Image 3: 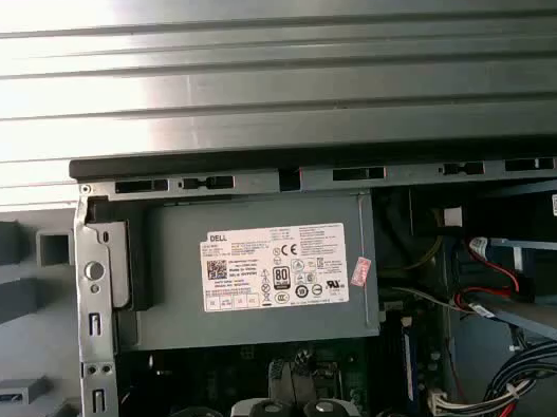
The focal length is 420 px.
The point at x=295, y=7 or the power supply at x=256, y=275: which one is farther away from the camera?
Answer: The point at x=295, y=7
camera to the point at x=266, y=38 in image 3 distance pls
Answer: 38.6 cm
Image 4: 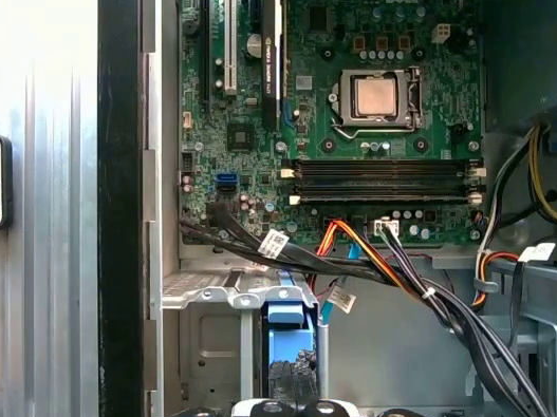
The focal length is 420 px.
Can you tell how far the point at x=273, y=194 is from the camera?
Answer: 33.7 cm
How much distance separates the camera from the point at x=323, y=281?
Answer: 29.1 cm
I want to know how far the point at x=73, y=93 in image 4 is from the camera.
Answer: 35.0 cm
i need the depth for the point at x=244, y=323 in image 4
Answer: 19.8 cm
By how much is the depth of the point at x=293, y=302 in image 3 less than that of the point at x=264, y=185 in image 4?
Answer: 11.5 cm
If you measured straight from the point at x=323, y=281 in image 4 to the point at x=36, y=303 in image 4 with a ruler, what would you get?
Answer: 24.5 cm
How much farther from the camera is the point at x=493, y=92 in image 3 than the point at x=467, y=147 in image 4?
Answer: 5.2 cm
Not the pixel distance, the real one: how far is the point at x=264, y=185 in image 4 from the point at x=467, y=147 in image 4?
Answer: 16.8 cm
